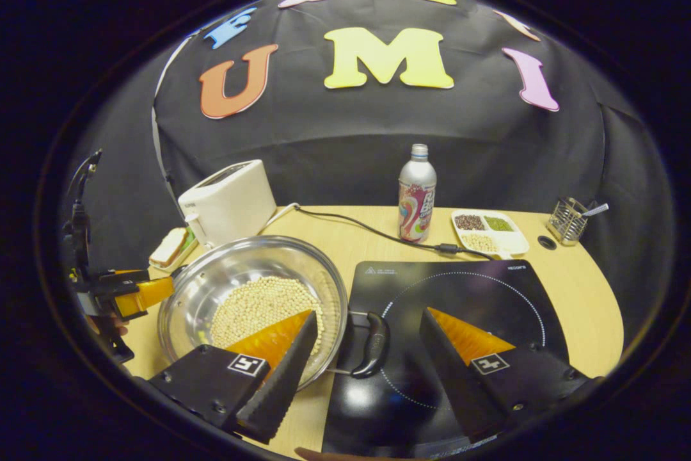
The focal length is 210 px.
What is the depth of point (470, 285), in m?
0.243
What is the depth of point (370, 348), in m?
0.172
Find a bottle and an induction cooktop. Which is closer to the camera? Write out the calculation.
Bottle: pixel (416, 193), depth ≈ 34.0 cm
Induction cooktop: pixel (466, 288), depth ≈ 23.9 cm
Comparison: 23.9 < 34.0
Answer: induction cooktop
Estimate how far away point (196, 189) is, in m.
0.305
